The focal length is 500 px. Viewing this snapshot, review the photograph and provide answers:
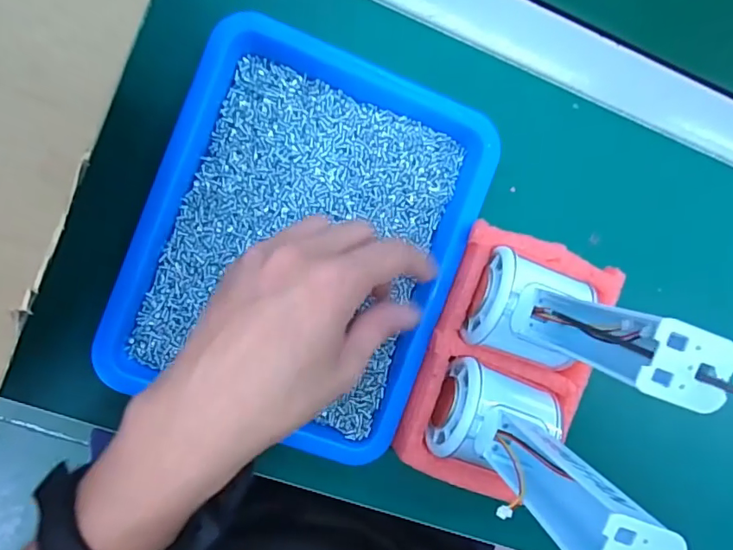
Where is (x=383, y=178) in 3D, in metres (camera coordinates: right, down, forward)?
(0.010, -0.058, 0.302)

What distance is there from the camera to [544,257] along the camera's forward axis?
0.926 ft

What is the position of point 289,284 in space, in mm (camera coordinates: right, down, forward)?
(-31, 4, 198)

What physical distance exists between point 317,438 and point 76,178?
18.5cm

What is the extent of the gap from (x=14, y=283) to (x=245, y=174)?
0.148 metres

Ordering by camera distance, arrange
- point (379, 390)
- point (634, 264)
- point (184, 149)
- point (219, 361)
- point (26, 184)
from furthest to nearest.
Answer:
1. point (634, 264)
2. point (379, 390)
3. point (184, 149)
4. point (219, 361)
5. point (26, 184)

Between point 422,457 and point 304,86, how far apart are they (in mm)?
223

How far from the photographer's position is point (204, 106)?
272mm

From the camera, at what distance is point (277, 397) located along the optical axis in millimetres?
189

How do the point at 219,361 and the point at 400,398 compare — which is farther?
the point at 400,398

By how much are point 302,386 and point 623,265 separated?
0.374m

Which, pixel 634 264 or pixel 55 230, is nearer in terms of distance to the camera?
pixel 55 230

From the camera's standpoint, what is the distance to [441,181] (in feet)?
1.000

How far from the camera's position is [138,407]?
0.201 m

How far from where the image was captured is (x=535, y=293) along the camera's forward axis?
0.255 metres

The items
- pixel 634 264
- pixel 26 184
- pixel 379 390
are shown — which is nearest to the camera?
pixel 26 184

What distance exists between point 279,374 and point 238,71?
0.616 ft

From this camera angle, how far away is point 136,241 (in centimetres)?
26.6

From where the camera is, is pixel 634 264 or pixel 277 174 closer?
pixel 277 174

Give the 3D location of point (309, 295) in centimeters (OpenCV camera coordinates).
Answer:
(-2.3, 0.8, 19.6)

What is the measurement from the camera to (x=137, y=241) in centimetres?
26.6

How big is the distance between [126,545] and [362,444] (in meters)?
0.134

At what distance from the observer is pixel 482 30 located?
540 millimetres
